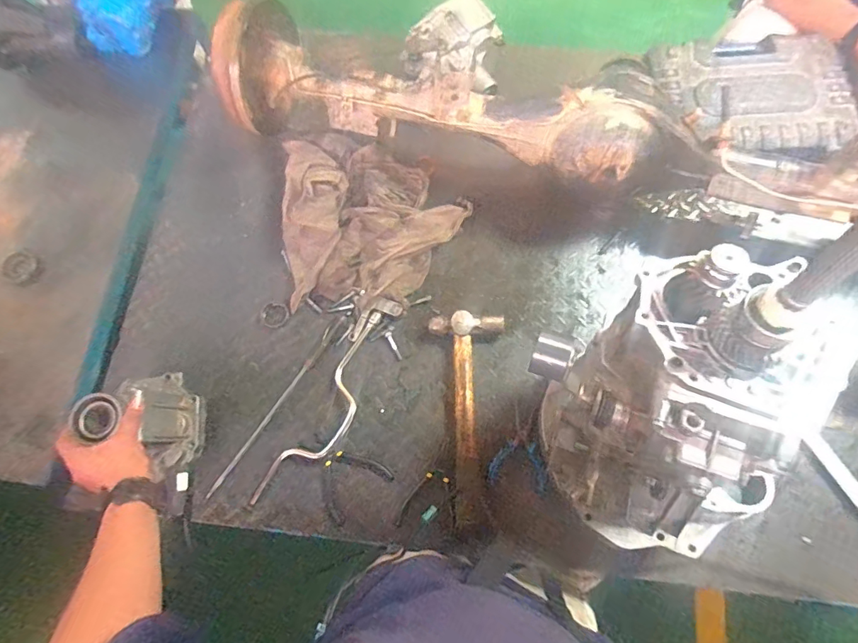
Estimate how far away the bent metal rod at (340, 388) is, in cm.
81.2
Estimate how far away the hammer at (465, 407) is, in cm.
79.8
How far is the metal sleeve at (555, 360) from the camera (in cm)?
47.6
